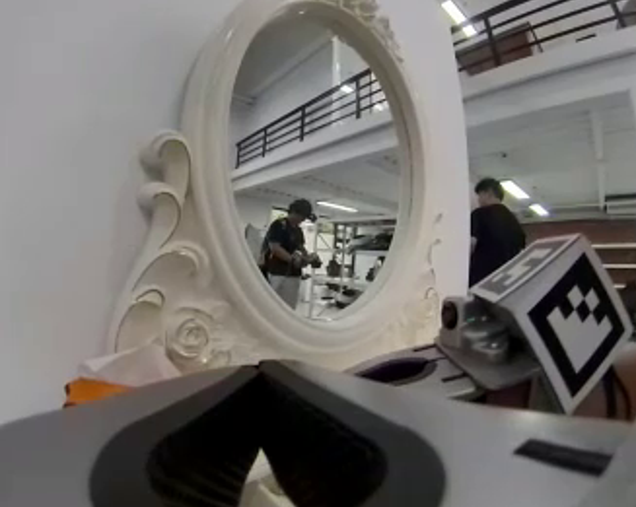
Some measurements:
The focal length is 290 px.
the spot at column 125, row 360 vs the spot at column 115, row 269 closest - the spot at column 125, row 360
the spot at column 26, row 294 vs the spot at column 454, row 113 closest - the spot at column 26, row 294
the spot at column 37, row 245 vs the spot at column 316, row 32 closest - the spot at column 37, row 245
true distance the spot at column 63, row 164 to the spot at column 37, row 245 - 10cm
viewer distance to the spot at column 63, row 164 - 23cm
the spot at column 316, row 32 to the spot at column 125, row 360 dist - 57cm
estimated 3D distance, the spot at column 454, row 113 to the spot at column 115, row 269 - 97cm
